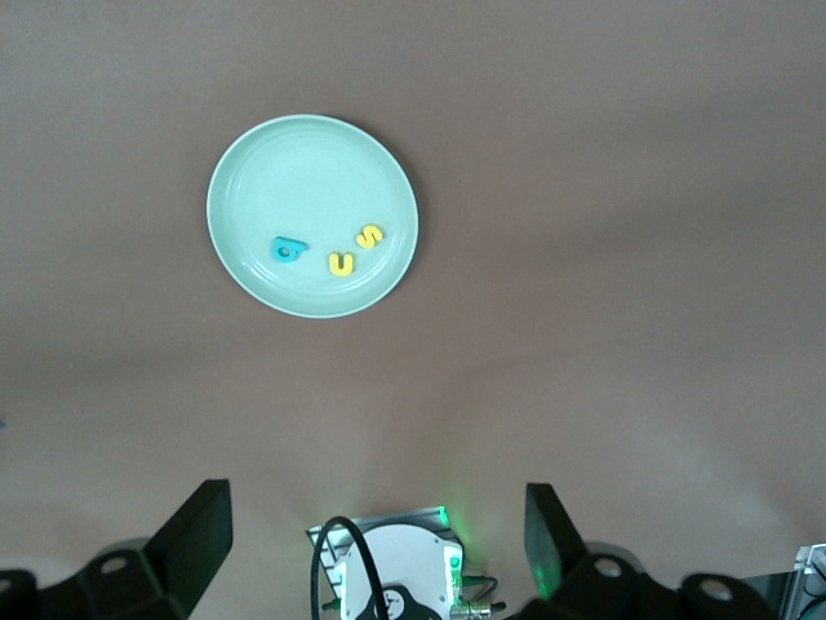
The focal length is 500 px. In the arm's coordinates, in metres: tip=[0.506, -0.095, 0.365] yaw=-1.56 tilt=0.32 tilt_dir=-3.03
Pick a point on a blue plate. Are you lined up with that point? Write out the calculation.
Blue plate: pixel (314, 216)
Going straight down, the gripper lands at: (388, 215)
Error right in the picture ≈ -0.073 m
Error up in the picture ≈ 0.000 m
Picture right, in the arm's axes = (cos(yaw), sin(yaw)) = (cos(-1.56), sin(-1.56)) = (0.011, -1.000)
Picture up, in the arm's axes = (-sin(yaw), cos(yaw)) = (1.000, 0.011)
Move = error right * picture right + error up * picture up = -0.073 * (0.011, -1.000) + 0.000 * (1.000, 0.011) = (-0.001, 0.073) m
Goal = tip + move = (0.506, -0.095) + (-0.001, 0.073) = (0.505, -0.022) m
Distance to move = sqrt((-0.001)^2 + 0.073^2) = 0.073 m
Lined up (within 0.02 m)? 0.073 >= 0.02, so no
